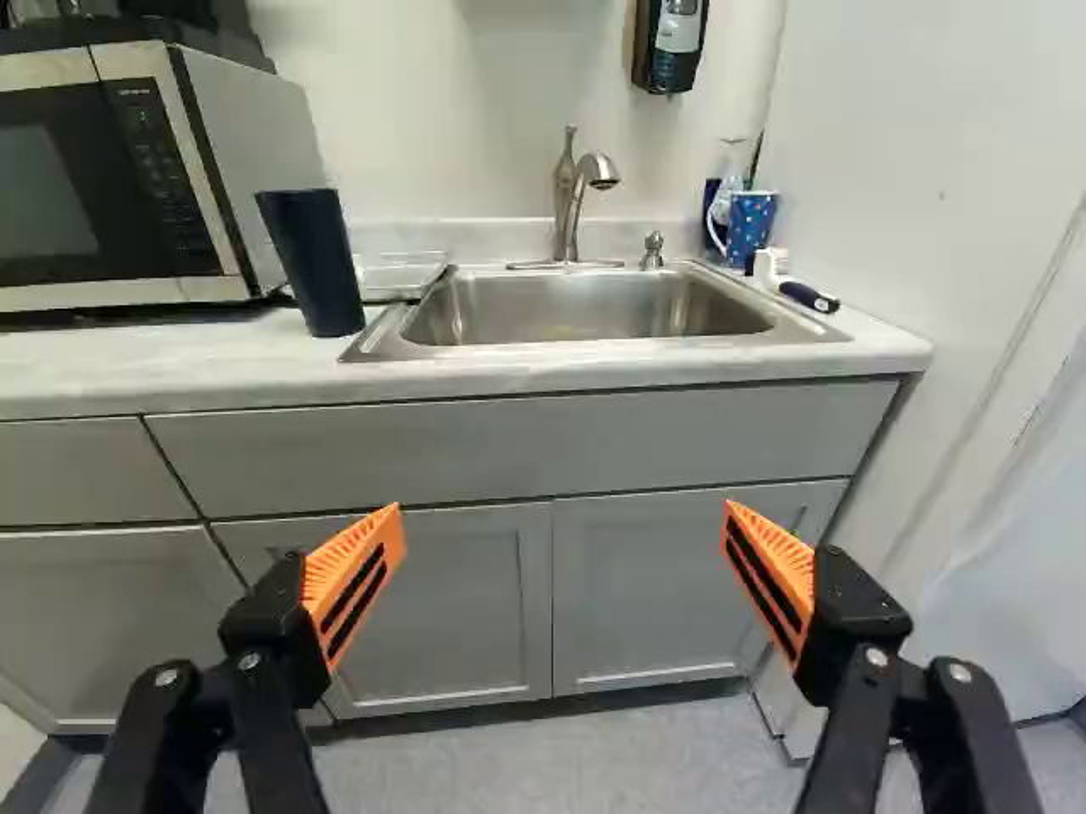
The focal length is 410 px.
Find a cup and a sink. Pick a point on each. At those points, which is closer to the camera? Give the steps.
Cup: pixel (313, 262), depth ≈ 49.2 cm
Sink: pixel (569, 309), depth ≈ 89.2 cm
Compare the depths: 49.2 < 89.2
Closer to the camera: cup
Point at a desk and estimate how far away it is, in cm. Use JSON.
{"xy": [172, 360], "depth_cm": 48.7}
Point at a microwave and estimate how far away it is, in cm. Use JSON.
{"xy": [111, 172], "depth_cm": 48.0}
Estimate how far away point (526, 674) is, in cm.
79.6
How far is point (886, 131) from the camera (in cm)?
54.8
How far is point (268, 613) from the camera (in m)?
0.110
